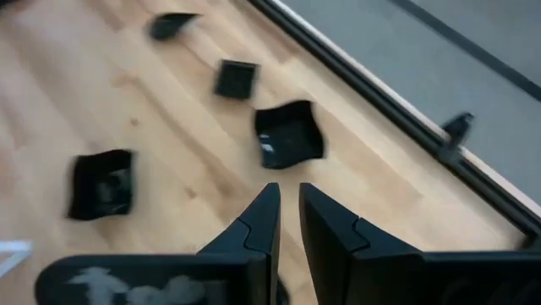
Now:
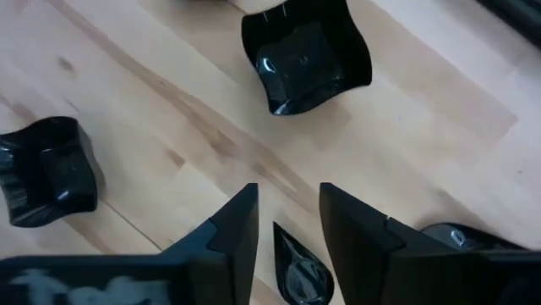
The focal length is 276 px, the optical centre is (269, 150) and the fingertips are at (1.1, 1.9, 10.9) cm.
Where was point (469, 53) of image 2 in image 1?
[391, 153]
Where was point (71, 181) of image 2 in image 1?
[116, 194]
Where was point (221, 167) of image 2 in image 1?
[221, 203]
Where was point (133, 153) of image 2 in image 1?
[161, 185]
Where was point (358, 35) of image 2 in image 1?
[321, 130]
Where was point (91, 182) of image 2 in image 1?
[131, 196]
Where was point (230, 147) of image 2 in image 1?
[231, 191]
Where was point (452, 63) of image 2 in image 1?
[381, 158]
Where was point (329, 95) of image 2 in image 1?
[299, 160]
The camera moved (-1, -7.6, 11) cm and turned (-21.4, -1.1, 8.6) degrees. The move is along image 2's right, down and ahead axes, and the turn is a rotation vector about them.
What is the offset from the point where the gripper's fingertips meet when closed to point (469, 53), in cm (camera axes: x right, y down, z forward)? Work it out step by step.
Same point in image 1: (391, 153)
Lens distortion: small
Corrected for the turn = (391, 153) rotated by (21.4, 1.1, -8.6) degrees = (399, 24)
Disparity in x = 399 − 469 = -70 px
Pixels from centre = 399 − 269 = 130 px
Depth = (focal length × move right − pixels from centre × move ahead) ÷ disparity = (276 × (-1) − 130 × 11) ÷ (-70) = (-276 − 1430) ÷ (-70) = -1706 ÷ (-70) = 24.4 cm
Right of the camera ≈ 18.0 cm
Down from the camera ≈ -8.7 cm
Offset = (right, down, depth) − fingertips = (18.0, -8.7, 24.4) − (1.1, 1.9, 10.9) = (16.9, -10.6, 13.5) cm
Between the fingers? no
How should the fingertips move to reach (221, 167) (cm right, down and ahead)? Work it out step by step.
Same point in image 1: (221, 203)
Lens distortion: small
Corrected for the turn = (221, 203) rotated by (21.4, 1.1, -8.6) degrees = (227, 105)
Disparity in y = 105 − 167 = -62 px
Pixels from centre = 105 − 150 = -45 px
Depth = (focal length × move down − pixels from centre × move ahead) ÷ disparity = (276 × (-7.6) − (-45) × 11) ÷ (-62) = (-2097.6 − (-495)) ÷ (-62) = -1602.6 ÷ (-62) = 25.8 cm
Right of the camera = (x − centre x) × depth ÷ focal length = (221 − 269) × 25.8 ÷ 276 = -4.5 cm
Down from the camera = (y − centre y) × depth ÷ focal length = (167 − 150) × 25.8 ÷ 276 = 1.6 cm
Offset = (right, down, depth) − fingertips = (-4.5, 1.6, 25.8) − (1.1, 1.9, 10.9) = (-5.6, -0.3, 14.9) cm
Between the fingers? no
